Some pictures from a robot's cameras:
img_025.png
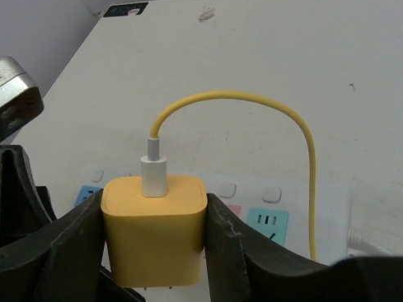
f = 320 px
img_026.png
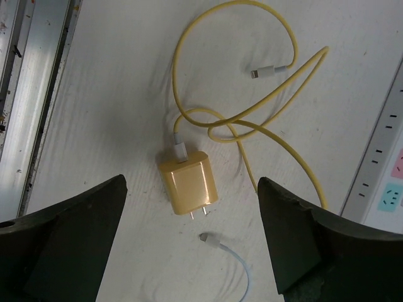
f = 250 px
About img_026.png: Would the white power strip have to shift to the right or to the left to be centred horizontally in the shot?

left

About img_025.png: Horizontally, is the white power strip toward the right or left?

right

